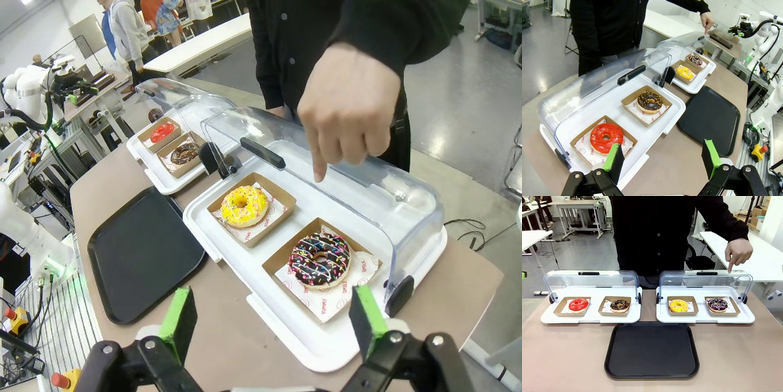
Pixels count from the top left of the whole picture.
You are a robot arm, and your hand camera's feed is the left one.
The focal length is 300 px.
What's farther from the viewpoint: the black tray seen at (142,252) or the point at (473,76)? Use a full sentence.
Of the black tray seen at (142,252) and the point at (473,76), the one with the larger depth is the point at (473,76).
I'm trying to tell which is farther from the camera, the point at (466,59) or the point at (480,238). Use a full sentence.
Between the point at (466,59) and the point at (480,238), the greater distance from the camera belongs to the point at (466,59).
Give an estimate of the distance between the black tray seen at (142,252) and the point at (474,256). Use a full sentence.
The distance separating the black tray seen at (142,252) and the point at (474,256) is roughly 0.662 m.
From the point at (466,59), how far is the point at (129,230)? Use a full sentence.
A string stretched from the point at (466,59) to the point at (129,230) would measure 2.620 m.
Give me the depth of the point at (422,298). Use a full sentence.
The distance from the camera to the point at (422,298) is 0.353 m.
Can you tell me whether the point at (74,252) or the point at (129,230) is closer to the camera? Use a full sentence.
Between the point at (74,252) and the point at (129,230), the one more in the foreground is the point at (129,230).
